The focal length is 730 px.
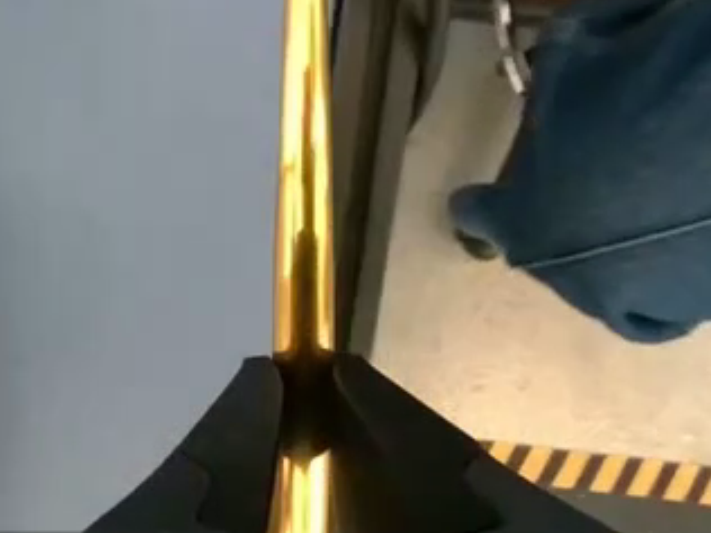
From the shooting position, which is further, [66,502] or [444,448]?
[66,502]

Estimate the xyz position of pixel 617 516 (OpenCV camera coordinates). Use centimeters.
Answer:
(38.7, 37.7, 118.1)

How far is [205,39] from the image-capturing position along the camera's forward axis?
15.8 centimetres

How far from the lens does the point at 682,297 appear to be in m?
0.379

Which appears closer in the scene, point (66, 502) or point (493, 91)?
point (66, 502)

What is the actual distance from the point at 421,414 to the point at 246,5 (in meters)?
0.109

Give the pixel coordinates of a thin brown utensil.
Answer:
(298, 140)

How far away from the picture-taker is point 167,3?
15.4cm

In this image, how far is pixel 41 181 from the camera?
0.154 meters

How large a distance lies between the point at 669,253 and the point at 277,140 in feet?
0.828

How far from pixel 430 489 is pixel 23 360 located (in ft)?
0.405

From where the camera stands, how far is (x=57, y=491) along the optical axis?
0.168 meters

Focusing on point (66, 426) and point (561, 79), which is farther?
point (561, 79)

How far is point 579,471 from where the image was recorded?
47.00 inches

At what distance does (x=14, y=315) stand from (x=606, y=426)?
1130mm

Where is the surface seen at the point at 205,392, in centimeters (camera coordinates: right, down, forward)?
(-3.6, 3.0, 17.2)

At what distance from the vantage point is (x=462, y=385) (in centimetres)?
108.9

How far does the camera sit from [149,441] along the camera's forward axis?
171 mm
